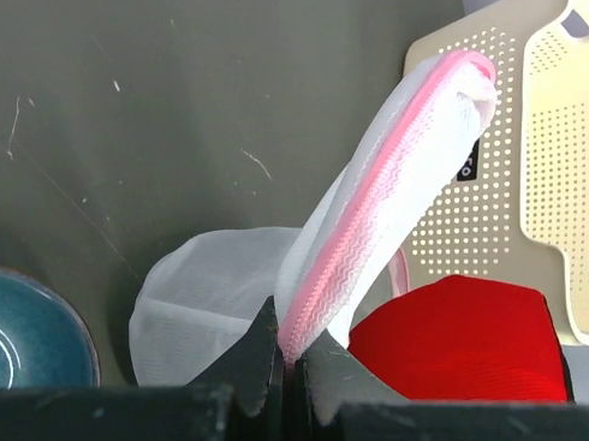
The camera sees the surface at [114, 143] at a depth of 13.7 inches.
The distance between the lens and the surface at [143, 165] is 14.3 inches.
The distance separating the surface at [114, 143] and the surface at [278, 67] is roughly 7.2 inches.
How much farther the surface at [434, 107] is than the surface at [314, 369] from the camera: 0.9 inches.
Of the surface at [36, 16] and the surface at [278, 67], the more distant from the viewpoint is the surface at [278, 67].
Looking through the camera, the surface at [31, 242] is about 12.1 inches away.
